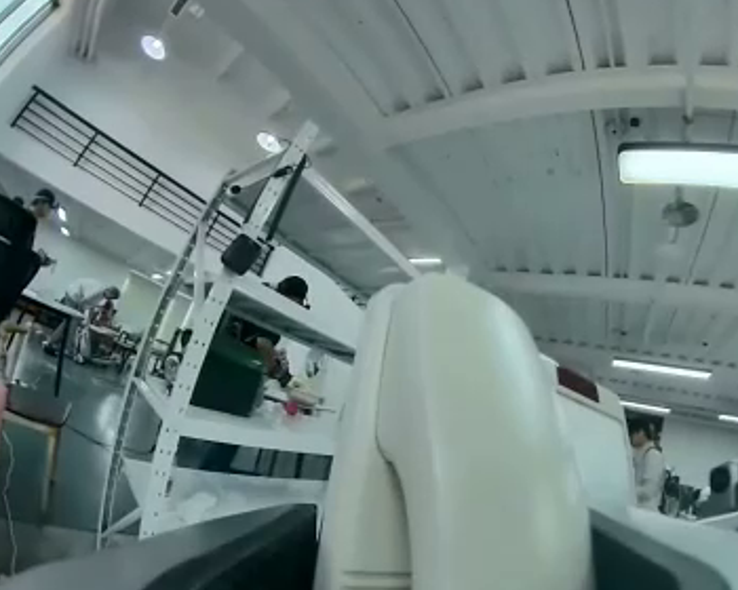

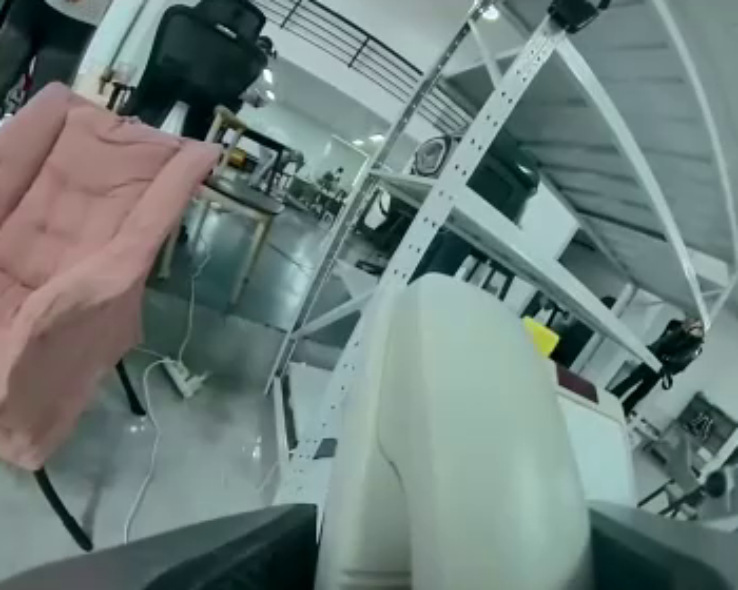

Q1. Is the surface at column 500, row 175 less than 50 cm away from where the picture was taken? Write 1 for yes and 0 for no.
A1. 0

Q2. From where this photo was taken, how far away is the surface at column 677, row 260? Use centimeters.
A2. 92 cm

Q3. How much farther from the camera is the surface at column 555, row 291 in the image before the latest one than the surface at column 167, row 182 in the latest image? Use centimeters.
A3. 195 cm

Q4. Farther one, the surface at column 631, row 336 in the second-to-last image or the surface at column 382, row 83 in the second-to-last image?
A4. The surface at column 631, row 336 in the second-to-last image

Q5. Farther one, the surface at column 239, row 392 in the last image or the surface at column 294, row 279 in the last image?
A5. The surface at column 294, row 279 in the last image

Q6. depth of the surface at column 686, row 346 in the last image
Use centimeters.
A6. 121 cm

